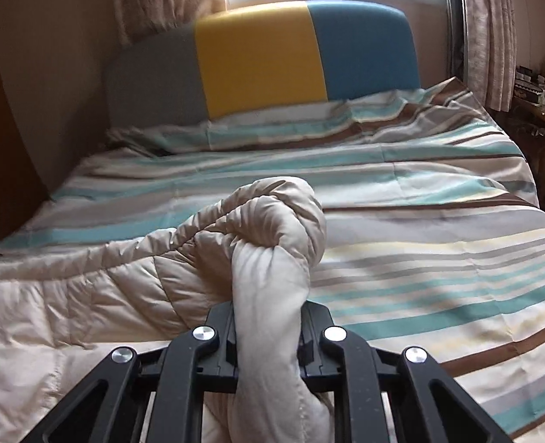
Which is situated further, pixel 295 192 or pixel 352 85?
pixel 352 85

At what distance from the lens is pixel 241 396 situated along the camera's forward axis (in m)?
0.070

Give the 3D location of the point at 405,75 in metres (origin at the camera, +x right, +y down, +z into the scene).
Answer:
(0.452, -0.485, 0.724)

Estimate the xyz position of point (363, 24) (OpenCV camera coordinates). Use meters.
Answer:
(0.296, -0.622, 0.647)

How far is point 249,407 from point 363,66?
889 mm

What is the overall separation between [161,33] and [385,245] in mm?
898

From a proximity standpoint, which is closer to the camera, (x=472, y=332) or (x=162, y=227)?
(x=472, y=332)

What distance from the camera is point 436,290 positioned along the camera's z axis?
219 mm

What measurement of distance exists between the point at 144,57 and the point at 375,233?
33.38 inches

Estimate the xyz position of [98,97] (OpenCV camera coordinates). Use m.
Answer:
(-0.804, -0.574, 0.953)

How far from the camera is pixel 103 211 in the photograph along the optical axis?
476 mm

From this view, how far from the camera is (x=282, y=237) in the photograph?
120mm

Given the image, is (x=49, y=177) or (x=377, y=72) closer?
(x=377, y=72)

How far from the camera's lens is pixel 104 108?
99.0 centimetres

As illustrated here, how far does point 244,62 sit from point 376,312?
0.746 meters

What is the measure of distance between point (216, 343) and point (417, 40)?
4.270ft

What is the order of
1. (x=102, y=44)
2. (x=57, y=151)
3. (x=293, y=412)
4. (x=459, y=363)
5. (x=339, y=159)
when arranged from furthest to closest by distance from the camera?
1. (x=57, y=151)
2. (x=102, y=44)
3. (x=339, y=159)
4. (x=459, y=363)
5. (x=293, y=412)

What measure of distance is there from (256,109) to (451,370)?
2.543ft

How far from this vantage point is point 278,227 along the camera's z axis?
0.124 metres

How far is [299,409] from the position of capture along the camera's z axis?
0.215 ft

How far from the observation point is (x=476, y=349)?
16.4 centimetres

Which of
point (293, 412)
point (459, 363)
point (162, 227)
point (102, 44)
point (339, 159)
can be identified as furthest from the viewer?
point (102, 44)

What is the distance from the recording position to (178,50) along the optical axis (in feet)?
2.194
